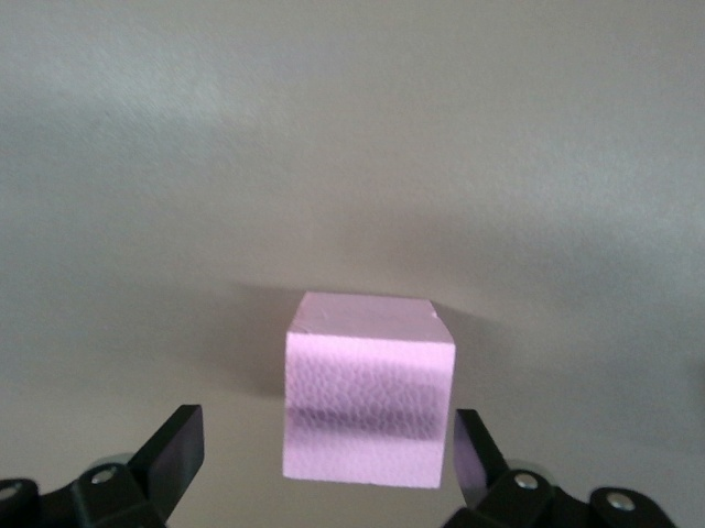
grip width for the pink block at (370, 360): 2 in.
